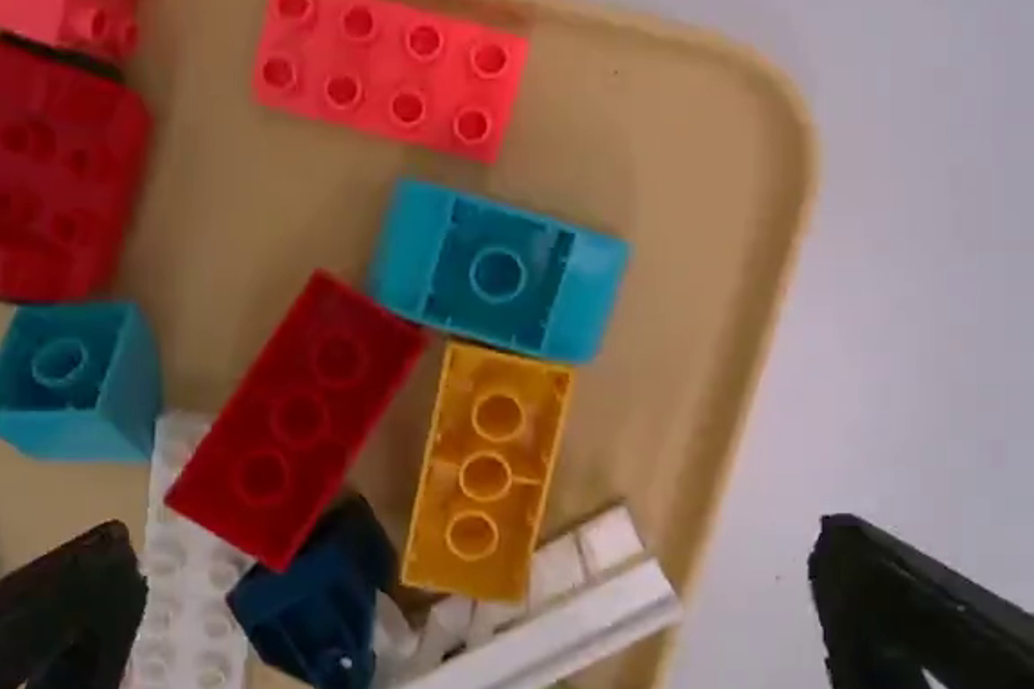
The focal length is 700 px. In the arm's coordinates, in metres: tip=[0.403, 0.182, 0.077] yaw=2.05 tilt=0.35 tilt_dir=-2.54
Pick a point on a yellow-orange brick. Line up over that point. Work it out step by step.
Yellow-orange brick: pixel (489, 472)
Going straight down, the gripper lands at: (493, 407)
Offset right in the image ≈ -0.002 m
Offset up in the image ≈ -0.018 m
Image right, in the arm's axes = (cos(yaw), sin(yaw)) = (cos(2.05), sin(2.05)) = (-0.461, 0.887)
Image up, in the arm's axes = (-sin(yaw), cos(yaw)) = (-0.887, -0.461)
Move = offset right × image right + offset up × image up = -0.002 × (-0.461, 0.887) + (-0.018) × (-0.887, -0.461) = (0.017, 0.007) m
Goal = tip + move = (0.403, 0.182) + (0.017, 0.007) = (0.420, 0.189) m
Distance to move = √(0.017² + 0.007²) = 0.018 m
Lined up before moving (within 0.02 m)? 0.018 < 0.02, so yes
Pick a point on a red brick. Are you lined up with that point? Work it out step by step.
Red brick: pixel (392, 67)
Going straight down, the gripper lands at: (493, 407)
Offset right in the image ≈ -0.025 m
Offset up in the image ≈ 0.084 m
Image right, in the arm's axes = (cos(yaw), sin(yaw)) = (cos(2.05), sin(2.05)) = (-0.461, 0.887)
Image up, in the arm's axes = (-sin(yaw), cos(yaw)) = (-0.887, -0.461)
Move = offset right × image right + offset up × image up = -0.025 × (-0.461, 0.887) + 0.084 × (-0.887, -0.461) = (-0.063, -0.061) m
Goal = tip + move = (0.403, 0.182) + (-0.063, -0.061) = (0.340, 0.121) m
Distance to move = √((-0.063)² + (-0.061)²) = 0.088 m
Lined up (within 0.02 m)? 0.088 ≥ 0.02, so no
